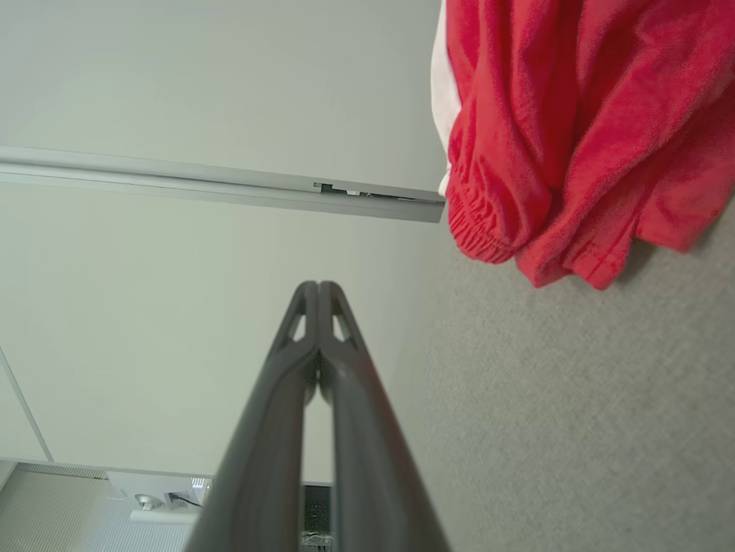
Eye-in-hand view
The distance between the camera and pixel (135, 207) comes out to 68 cm.
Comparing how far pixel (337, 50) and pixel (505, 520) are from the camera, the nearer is pixel (505, 520).
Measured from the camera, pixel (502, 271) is 28 cm away.
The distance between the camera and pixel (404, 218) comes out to 76 cm.
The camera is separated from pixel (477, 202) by 19 cm.
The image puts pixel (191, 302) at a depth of 82 cm.
